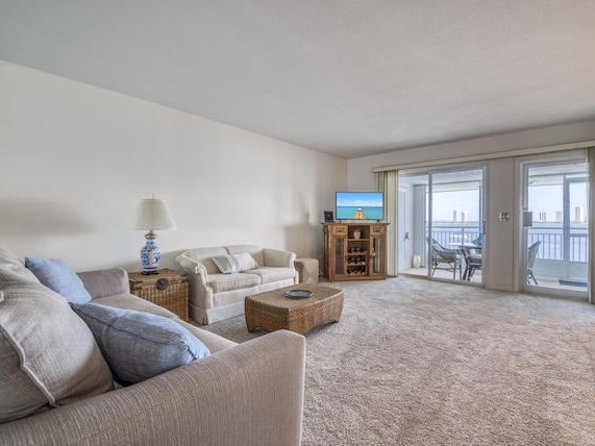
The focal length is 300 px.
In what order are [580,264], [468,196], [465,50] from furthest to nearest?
[468,196]
[580,264]
[465,50]

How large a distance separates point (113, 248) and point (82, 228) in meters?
0.35

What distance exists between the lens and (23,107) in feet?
9.02

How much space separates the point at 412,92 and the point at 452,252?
3369 mm

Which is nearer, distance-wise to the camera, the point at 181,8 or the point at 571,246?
the point at 181,8

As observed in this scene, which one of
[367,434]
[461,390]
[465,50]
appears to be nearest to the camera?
[367,434]

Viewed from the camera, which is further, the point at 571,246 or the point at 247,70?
the point at 571,246

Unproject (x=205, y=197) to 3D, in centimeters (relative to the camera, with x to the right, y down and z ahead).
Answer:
(-124, -35, 409)

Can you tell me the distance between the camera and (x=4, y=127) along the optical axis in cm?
265

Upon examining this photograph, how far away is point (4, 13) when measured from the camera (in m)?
2.05

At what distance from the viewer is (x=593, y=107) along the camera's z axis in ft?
11.5

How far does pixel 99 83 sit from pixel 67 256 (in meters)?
1.76

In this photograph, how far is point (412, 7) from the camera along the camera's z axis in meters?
1.90

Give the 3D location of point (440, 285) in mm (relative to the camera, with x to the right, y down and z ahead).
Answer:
(2403, 1041, 5033)

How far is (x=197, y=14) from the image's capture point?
6.55ft

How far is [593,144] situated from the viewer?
386 centimetres

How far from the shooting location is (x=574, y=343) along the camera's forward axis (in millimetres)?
2630

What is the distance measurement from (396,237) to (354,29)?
4.42m

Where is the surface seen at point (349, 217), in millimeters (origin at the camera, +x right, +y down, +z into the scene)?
(983, -110, 5661)

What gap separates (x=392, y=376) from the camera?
2.08 metres

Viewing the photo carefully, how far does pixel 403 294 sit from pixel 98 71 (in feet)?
14.7

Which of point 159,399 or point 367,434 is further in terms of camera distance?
point 367,434

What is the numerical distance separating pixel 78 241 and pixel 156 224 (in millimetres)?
789
